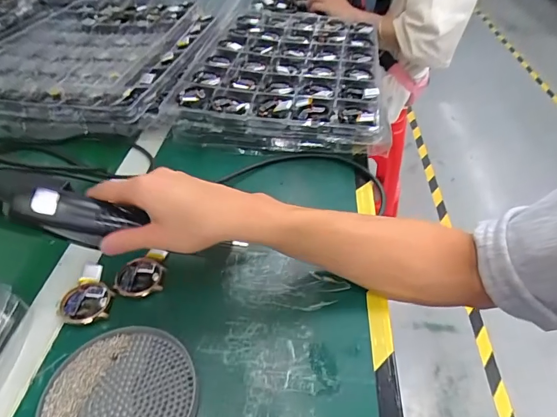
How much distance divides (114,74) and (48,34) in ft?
0.959

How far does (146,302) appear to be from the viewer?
0.368 meters

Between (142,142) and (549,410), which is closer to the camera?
(142,142)

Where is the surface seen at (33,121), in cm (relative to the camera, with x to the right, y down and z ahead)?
(-36.7, -13.1, 56.6)

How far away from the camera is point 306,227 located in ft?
1.079

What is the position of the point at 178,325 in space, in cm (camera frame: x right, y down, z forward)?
(-9.2, 10.7, 34.9)

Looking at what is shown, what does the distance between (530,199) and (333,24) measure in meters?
1.679

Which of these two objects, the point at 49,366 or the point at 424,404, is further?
the point at 424,404

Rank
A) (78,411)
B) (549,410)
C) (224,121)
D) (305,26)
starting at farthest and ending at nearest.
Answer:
(549,410)
(305,26)
(224,121)
(78,411)

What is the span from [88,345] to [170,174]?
0.160 m

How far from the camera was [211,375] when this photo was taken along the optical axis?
1.036 feet

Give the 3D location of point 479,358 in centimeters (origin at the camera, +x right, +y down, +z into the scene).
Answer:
(55.1, 41.2, 105.3)

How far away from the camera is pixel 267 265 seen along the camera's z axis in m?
0.401

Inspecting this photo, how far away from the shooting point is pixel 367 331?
0.347 meters

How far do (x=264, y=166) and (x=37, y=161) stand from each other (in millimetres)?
330

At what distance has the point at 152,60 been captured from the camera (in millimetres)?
678

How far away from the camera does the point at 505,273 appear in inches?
13.05

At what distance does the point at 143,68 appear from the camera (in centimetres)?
63.3

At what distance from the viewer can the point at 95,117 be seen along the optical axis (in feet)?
1.774

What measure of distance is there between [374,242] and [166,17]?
27.44 inches

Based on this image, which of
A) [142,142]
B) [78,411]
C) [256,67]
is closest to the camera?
[78,411]

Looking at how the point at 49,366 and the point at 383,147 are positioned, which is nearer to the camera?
the point at 49,366

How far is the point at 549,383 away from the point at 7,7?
1.557 meters
